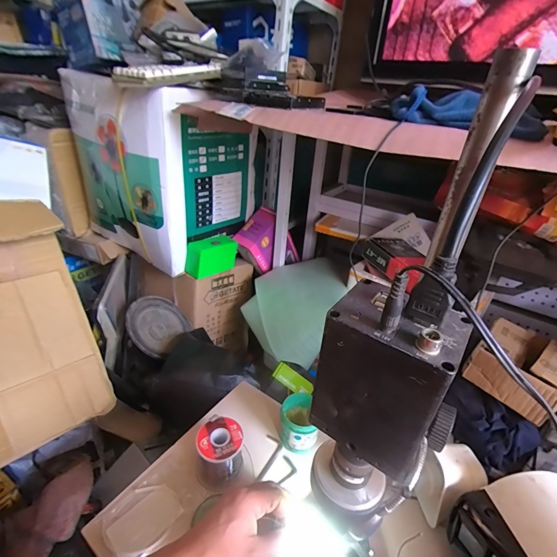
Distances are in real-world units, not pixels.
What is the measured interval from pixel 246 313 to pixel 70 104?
0.785 meters

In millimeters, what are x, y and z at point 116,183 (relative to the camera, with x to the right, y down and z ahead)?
(-447, -261, 881)

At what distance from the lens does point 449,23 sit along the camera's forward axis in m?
0.830

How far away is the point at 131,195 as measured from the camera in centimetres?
85.3

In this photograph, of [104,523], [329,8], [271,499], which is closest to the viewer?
[271,499]

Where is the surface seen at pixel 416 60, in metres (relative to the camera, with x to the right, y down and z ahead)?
(0.391, -0.615, 0.904)

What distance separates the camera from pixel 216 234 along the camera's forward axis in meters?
1.010

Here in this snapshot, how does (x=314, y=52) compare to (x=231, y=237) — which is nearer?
(x=231, y=237)

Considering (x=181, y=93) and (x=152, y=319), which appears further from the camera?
(x=152, y=319)

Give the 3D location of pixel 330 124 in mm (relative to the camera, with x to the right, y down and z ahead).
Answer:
(94, -277, 575)

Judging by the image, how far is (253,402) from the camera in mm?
562

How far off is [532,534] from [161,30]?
3.554 ft

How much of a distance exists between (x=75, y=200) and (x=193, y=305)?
1.935 ft

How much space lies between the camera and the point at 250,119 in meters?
0.620

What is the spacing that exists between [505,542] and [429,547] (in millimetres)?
127

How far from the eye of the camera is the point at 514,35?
2.570 feet

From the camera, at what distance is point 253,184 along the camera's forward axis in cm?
103.9

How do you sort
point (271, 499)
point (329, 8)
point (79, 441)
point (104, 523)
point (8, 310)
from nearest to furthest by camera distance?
point (271, 499) → point (104, 523) → point (8, 310) → point (79, 441) → point (329, 8)

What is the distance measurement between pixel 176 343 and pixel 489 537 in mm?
765

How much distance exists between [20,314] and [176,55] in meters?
0.664

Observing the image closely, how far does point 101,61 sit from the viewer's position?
0.835m

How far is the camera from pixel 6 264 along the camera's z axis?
68.1 cm

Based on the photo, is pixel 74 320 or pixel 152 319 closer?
pixel 74 320
